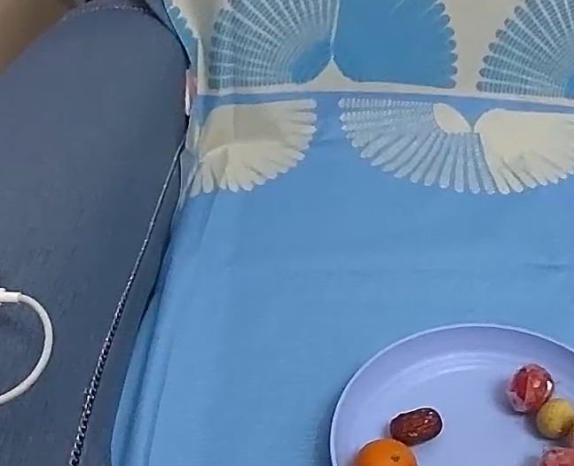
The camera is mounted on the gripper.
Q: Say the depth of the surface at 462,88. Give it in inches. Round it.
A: 28
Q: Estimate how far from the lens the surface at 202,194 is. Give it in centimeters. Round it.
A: 64
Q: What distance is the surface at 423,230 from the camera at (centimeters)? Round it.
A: 58
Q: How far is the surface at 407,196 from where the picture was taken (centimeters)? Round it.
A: 62
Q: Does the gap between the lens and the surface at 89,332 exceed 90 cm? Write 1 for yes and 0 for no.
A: 0
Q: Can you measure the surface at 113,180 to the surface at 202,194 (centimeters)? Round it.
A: 16
